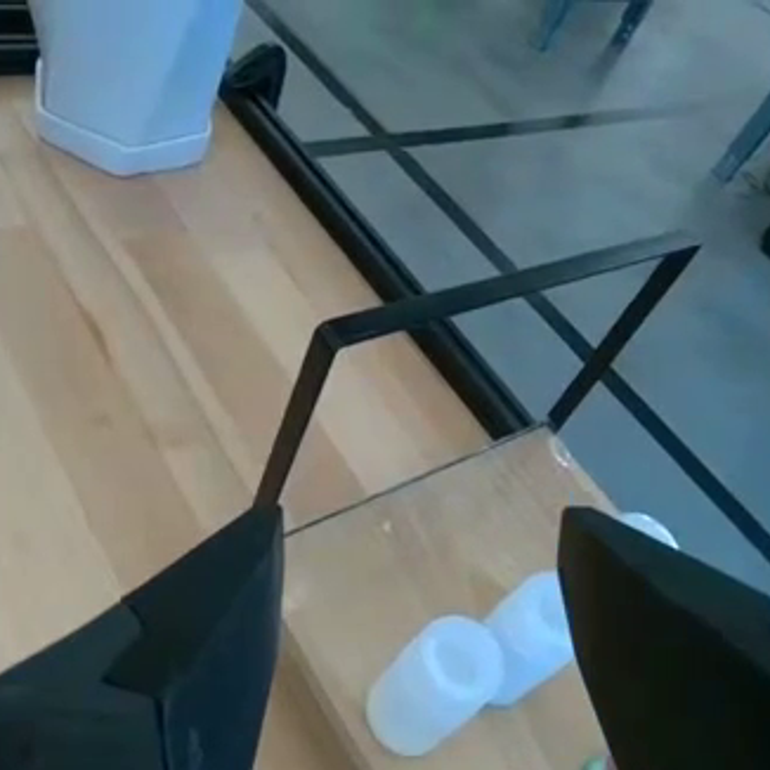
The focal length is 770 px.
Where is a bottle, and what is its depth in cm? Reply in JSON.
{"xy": [433, 688], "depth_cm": 25.9}
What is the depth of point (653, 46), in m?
3.593
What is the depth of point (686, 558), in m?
0.090
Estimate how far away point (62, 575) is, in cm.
34.7
